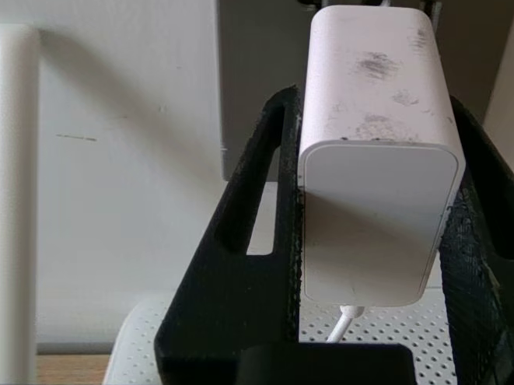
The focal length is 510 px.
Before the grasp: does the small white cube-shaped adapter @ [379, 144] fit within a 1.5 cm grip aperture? no
